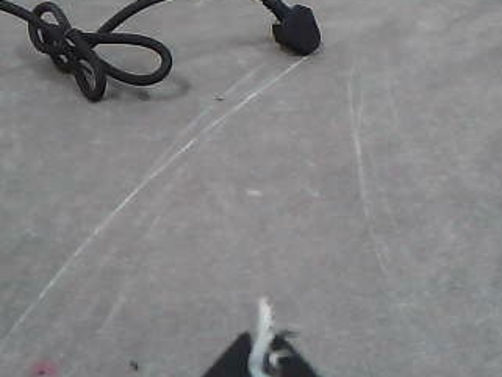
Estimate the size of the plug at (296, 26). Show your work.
Actual span ≈ 3.5 cm
Edge pixels: (283, 15), (317, 46)
Apparent span = √((317 − 283)² + (46 − 15)²) = 46 px
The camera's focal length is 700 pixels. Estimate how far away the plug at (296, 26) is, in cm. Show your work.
Depth = focal length × actual span / apparent span = 700 × 3.5 / 46 = 53.3 cm
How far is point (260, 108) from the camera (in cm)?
47.8
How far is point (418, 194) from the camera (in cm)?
38.5
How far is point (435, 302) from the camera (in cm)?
31.3
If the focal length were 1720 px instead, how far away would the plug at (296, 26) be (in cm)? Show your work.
Depth = focal length × actual span / apparent span = 1720 × 3.5 / 46 = 130.9 cm
